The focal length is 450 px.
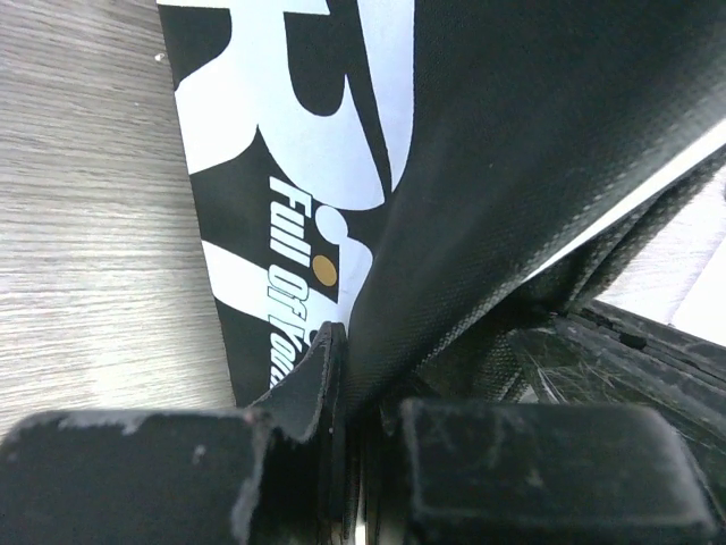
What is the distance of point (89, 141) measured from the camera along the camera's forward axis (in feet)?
0.522

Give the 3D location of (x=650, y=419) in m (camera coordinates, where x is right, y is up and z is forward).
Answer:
(0.023, -0.012, 0.035)

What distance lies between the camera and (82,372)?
0.202 meters

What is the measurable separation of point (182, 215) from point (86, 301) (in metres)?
0.054

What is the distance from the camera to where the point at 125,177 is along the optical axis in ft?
0.563

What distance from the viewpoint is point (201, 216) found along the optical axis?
0.184 m

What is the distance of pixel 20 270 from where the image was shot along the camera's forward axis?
167mm

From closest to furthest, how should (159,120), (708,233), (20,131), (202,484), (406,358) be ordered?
(202,484) < (406,358) < (20,131) < (159,120) < (708,233)

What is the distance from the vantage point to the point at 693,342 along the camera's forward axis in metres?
0.094

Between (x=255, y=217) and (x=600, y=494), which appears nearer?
(x=600, y=494)

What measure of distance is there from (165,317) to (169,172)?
2.80 inches

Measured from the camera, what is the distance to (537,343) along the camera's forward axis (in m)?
0.096

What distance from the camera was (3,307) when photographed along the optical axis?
6.69 inches

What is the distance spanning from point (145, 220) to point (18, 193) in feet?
0.141

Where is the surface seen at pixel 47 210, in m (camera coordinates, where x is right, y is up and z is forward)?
(-0.117, 0.024, 0.162)

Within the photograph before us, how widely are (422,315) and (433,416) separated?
0.172 ft

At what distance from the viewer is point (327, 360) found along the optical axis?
10.5 centimetres

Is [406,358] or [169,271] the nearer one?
[406,358]

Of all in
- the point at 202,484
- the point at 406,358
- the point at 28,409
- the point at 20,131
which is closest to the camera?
the point at 202,484

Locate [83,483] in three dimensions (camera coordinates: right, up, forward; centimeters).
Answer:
(-2.0, -1.5, 3.1)

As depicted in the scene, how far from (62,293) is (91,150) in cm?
6.1

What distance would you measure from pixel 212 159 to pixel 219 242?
1.41 inches

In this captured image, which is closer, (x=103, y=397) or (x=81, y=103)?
(x=81, y=103)
